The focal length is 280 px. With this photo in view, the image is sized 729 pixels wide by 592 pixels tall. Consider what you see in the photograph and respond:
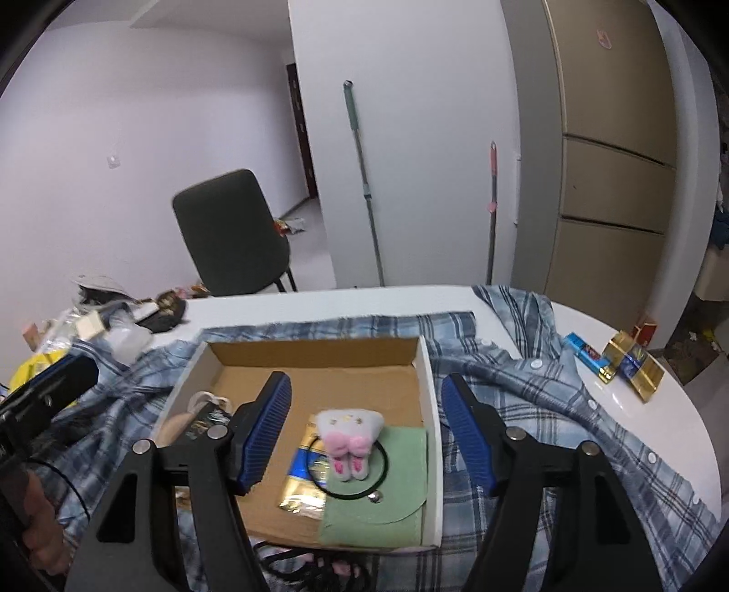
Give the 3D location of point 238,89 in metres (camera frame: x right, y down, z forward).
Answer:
(-1.328, -2.283, 2.096)

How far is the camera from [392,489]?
0.163 m

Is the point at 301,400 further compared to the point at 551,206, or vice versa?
the point at 551,206

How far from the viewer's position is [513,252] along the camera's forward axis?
1.247m

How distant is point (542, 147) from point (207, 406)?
1.084m

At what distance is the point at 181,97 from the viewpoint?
1.435m

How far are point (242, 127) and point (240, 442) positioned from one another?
3205 mm

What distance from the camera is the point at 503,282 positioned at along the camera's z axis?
1355 mm

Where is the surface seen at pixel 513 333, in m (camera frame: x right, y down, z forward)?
(0.175, 0.034, 0.292)

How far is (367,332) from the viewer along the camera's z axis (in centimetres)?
33.2

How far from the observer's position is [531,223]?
3.079ft

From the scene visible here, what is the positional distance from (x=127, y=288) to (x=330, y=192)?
1.430 m

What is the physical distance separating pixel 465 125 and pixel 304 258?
177.8 cm

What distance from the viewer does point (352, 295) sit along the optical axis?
1.344 feet

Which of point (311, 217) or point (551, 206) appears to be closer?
point (551, 206)

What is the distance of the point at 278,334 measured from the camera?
34.3 centimetres

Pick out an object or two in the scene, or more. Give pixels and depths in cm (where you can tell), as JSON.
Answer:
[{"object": "white-and-pink plush toy", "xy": [348, 439], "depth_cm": 16.3}, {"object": "dark chair", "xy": [232, 235], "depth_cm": 97.2}, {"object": "blue plaid shirt", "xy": [537, 387], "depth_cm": 19.3}, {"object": "white table", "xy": [637, 410]}, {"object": "fridge", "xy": [610, 149]}, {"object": "shallow cardboard box", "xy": [314, 353], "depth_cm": 27.8}]

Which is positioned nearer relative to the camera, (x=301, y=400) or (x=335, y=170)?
(x=301, y=400)
